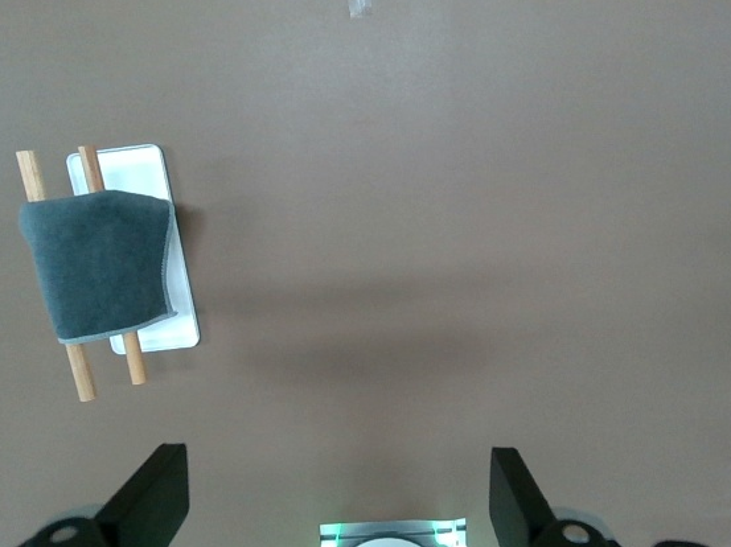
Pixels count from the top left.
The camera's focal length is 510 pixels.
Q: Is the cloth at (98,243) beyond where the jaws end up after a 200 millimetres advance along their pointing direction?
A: yes
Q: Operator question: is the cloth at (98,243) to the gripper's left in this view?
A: yes
